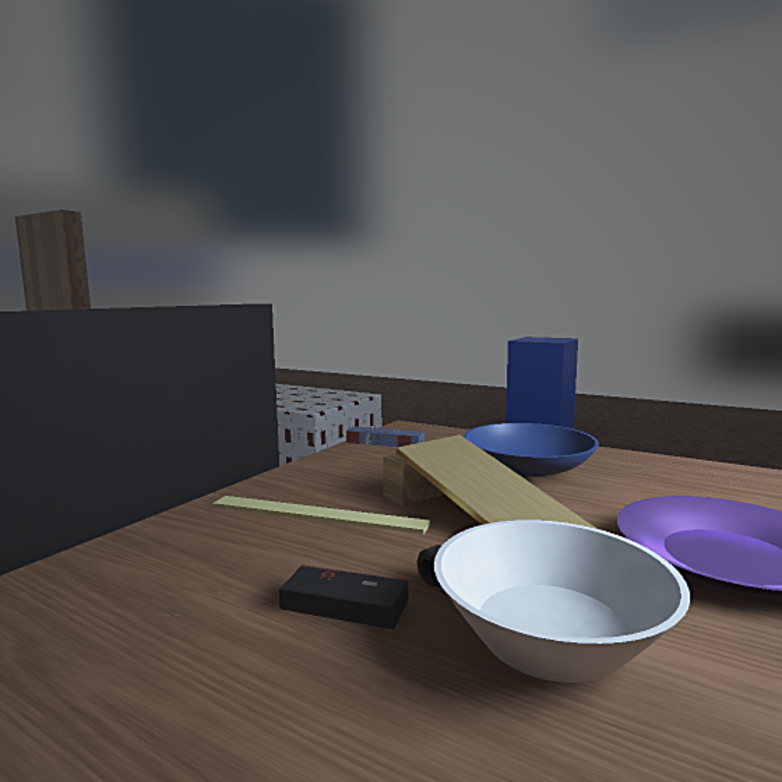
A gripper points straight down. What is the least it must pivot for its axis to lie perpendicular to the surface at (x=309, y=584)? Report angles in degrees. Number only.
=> 1
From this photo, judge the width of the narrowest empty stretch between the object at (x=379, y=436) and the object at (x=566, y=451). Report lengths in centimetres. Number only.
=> 7.0
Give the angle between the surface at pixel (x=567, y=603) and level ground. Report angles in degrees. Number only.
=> 0
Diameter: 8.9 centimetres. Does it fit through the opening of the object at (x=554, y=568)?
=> Yes.
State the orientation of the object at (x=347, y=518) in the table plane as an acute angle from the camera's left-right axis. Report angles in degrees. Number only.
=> 18
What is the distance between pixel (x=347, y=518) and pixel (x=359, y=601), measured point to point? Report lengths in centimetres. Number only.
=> 14.7
